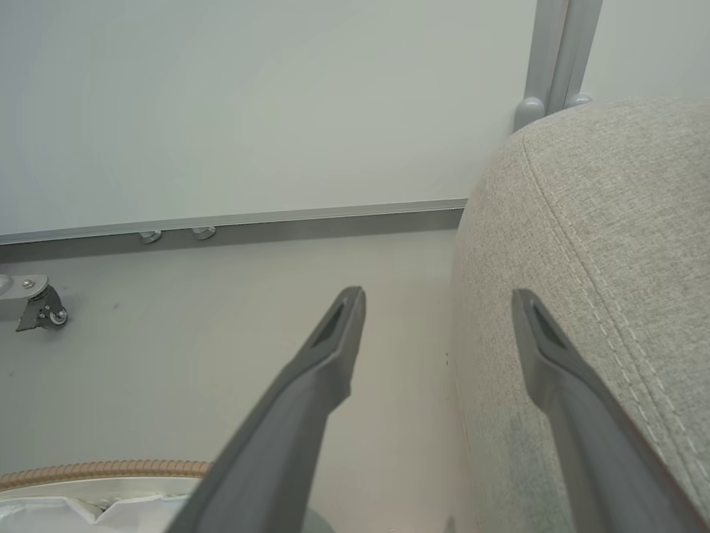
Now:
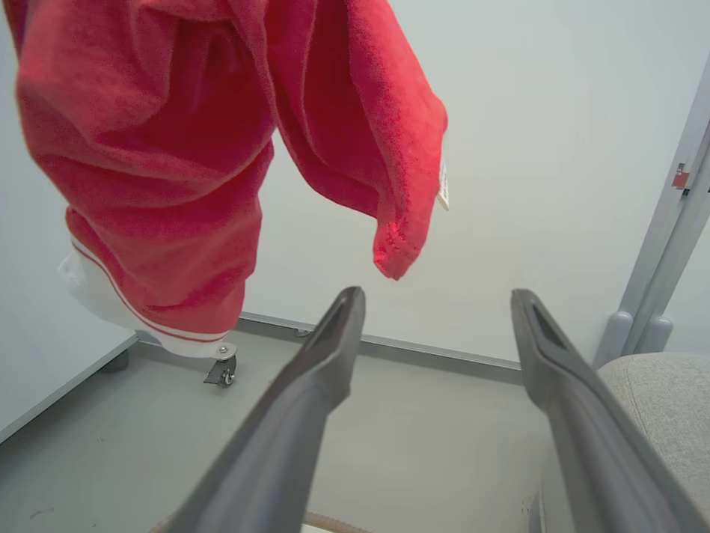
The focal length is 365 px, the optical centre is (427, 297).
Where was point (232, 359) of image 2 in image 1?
[48, 293]
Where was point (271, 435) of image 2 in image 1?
on the gripper
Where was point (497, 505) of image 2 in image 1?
[417, 370]
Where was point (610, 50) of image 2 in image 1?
out of view
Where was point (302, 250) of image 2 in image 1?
[67, 111]
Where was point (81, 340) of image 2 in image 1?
out of view
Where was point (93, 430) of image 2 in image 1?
out of view
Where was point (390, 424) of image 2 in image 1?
[278, 315]
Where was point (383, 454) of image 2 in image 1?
[272, 352]
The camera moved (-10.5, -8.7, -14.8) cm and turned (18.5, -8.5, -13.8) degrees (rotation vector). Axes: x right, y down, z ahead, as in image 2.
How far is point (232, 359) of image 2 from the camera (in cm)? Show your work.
Match in image 1: (48, 293)
Lens distortion: too large to triangulate
Depth ≈ 79.0 cm
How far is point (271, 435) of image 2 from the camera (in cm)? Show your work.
Match in image 1: it moves with the camera, so can't triangulate
Depth ≈ 6.8 cm
